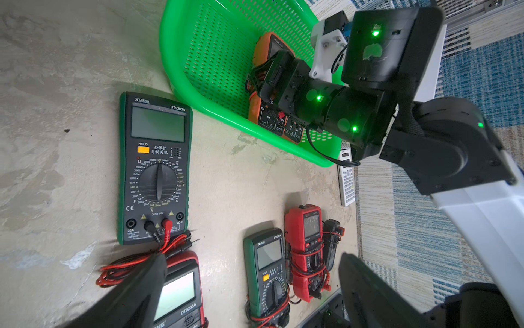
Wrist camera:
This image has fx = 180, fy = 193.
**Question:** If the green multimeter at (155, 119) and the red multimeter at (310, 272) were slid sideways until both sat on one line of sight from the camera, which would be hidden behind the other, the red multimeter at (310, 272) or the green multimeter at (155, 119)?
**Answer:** The red multimeter.

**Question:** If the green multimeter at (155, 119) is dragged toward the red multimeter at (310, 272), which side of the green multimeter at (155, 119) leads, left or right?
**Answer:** Right.

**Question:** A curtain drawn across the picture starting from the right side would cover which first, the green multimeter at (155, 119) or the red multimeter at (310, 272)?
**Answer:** The red multimeter.

